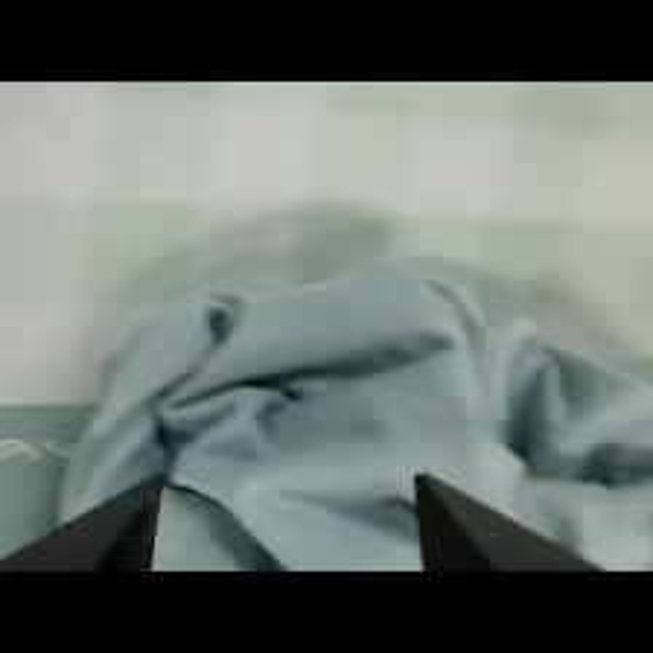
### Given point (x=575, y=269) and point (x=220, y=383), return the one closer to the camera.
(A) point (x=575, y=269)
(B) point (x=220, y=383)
B

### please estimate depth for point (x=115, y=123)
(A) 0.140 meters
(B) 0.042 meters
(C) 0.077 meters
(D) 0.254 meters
D

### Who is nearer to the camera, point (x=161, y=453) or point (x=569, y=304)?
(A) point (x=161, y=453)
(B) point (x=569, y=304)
A

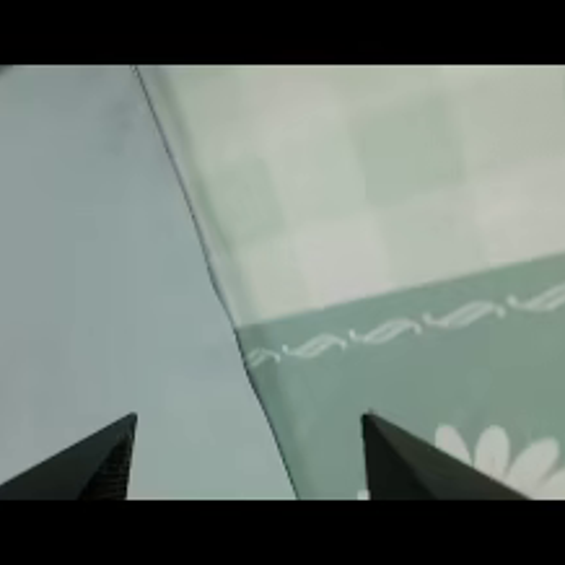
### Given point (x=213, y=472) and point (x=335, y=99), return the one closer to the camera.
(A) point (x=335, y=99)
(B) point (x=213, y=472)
A

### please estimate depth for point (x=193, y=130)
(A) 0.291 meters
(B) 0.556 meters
A

